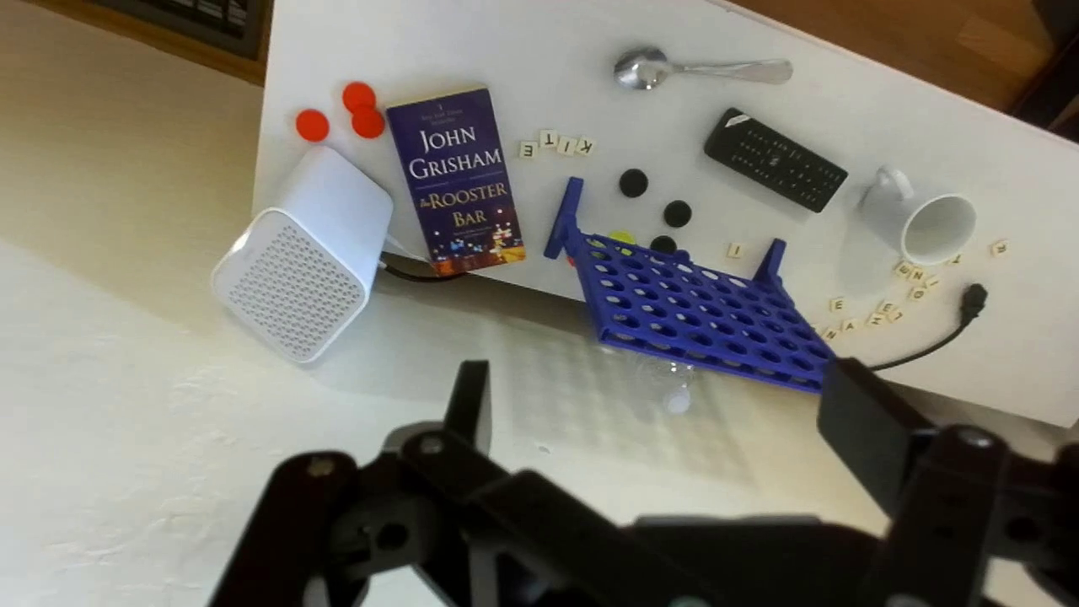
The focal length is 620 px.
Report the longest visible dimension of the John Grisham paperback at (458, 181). Approx. 0.189 metres
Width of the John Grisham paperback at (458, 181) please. Approx. 0.105 metres
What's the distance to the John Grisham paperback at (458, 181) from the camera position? Approx. 0.652 metres
